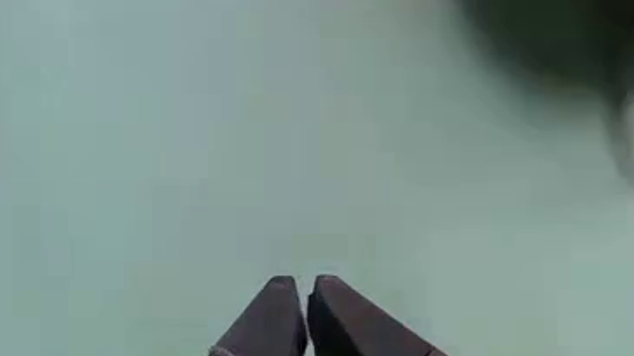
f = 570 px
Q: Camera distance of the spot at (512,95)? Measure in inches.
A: Roughly 12.4 in
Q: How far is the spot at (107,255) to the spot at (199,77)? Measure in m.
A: Roughly 0.107 m
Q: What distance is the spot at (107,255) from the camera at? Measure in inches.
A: Roughly 11.4 in
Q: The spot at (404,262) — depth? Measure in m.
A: Roughly 0.297 m
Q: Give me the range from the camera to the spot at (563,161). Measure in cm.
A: Roughly 31.0 cm
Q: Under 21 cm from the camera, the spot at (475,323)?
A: No
